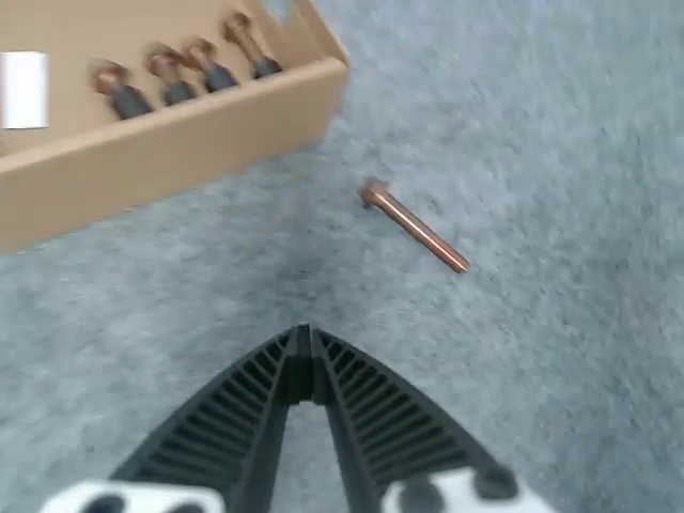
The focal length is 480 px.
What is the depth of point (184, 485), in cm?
7.5
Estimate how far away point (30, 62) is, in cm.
27.5
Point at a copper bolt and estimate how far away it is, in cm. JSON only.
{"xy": [374, 192], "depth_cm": 27.6}
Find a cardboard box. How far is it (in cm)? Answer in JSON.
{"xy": [70, 173], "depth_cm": 21.0}
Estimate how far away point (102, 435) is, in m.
0.222
